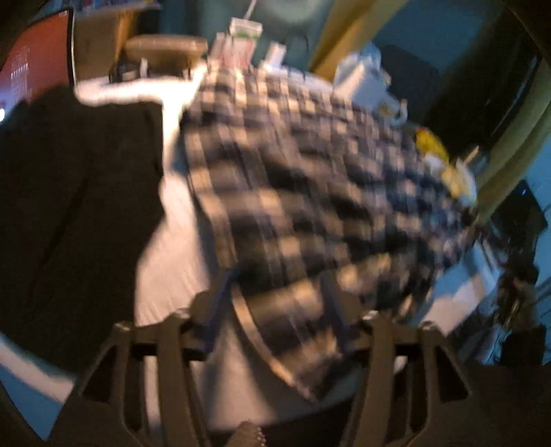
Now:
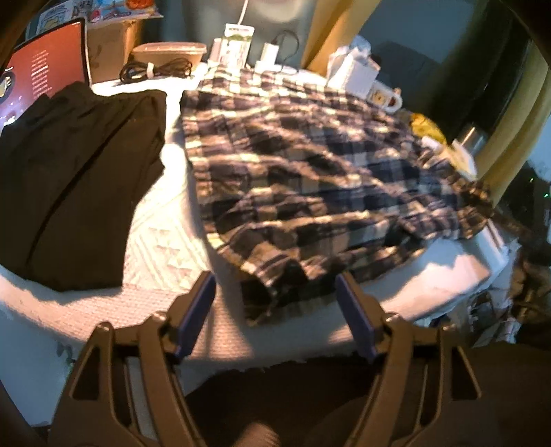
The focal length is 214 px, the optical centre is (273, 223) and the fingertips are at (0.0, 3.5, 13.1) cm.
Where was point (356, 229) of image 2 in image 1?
[383, 281]
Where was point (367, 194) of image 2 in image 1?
[387, 233]
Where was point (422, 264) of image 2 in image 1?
[431, 301]
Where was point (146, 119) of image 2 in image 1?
[140, 145]
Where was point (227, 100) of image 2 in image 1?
[235, 116]
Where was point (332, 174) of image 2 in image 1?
[354, 212]
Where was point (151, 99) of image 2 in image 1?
[145, 114]
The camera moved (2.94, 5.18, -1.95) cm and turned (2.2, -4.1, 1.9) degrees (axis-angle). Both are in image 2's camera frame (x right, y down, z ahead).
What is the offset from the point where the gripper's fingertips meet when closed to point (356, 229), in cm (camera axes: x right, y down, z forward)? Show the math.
Match in image 1: (383, 281)
Lens distortion: too large to triangulate
Depth ≈ 16.0 cm
Right of the camera ≈ 6.6 cm
Down from the camera ≈ 0.4 cm
Offset = (right, down, depth) − fingertips = (6.6, 0.4, 16.0) − (0.0, 3.5, 13.1) = (6.6, -3.1, 2.9) cm
Between the fingers? no
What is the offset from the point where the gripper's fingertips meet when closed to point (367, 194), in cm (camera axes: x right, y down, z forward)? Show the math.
Match in image 1: (387, 233)
Lens distortion: too large to triangulate
Depth ≈ 20.1 cm
Right of the camera ≈ 9.6 cm
Down from the camera ≈ -3.0 cm
Offset = (right, down, depth) − fingertips = (9.6, -3.0, 20.1) − (0.0, 3.5, 13.1) = (9.6, -6.5, 7.0) cm
Between the fingers? no
